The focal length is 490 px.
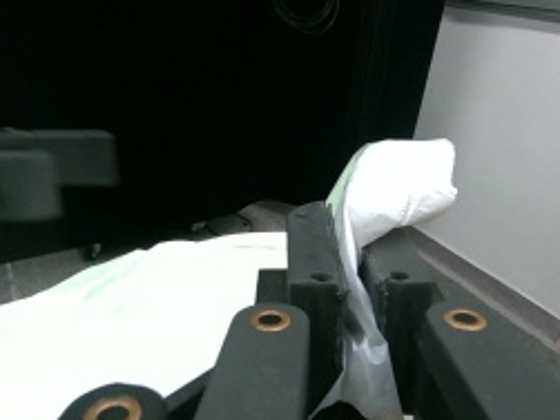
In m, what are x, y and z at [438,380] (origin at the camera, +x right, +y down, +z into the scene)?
(0.024, 0.025, 0.071)

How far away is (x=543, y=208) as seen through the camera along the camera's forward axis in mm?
1461

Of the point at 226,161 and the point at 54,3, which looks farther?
the point at 226,161

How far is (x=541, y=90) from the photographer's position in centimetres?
139.3

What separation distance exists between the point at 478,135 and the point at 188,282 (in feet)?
5.305

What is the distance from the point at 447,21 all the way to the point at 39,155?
170.4cm

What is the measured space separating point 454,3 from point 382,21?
1.046 ft

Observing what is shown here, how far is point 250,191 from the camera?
1706 mm

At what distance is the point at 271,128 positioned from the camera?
1618mm

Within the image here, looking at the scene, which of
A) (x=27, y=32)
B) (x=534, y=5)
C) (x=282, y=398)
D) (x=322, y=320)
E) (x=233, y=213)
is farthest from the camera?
(x=233, y=213)

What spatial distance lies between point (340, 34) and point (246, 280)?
1.538 meters

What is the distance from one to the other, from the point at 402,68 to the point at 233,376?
1571 millimetres

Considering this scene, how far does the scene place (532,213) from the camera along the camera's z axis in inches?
58.94

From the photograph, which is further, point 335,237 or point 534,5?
point 534,5

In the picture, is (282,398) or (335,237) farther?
(335,237)

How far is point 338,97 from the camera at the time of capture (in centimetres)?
166.8

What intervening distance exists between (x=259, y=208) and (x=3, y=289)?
0.892m

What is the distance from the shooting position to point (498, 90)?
1506mm

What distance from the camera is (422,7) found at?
1417mm

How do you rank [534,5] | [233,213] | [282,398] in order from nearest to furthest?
1. [282,398]
2. [534,5]
3. [233,213]

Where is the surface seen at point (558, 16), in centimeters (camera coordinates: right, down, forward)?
(77.1, -53.3, 130.8)

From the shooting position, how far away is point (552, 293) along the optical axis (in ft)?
4.909

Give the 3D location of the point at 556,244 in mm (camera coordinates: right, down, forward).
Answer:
(846, 106, 1448)
